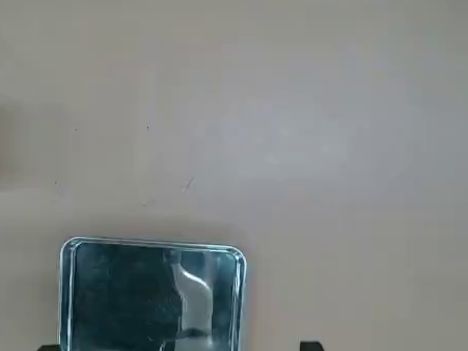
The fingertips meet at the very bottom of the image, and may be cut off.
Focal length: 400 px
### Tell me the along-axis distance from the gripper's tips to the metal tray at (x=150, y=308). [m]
0.412 m

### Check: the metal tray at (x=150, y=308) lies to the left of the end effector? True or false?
True

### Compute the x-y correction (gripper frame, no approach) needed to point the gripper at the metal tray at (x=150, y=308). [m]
0.074 m to the left / 0.146 m down

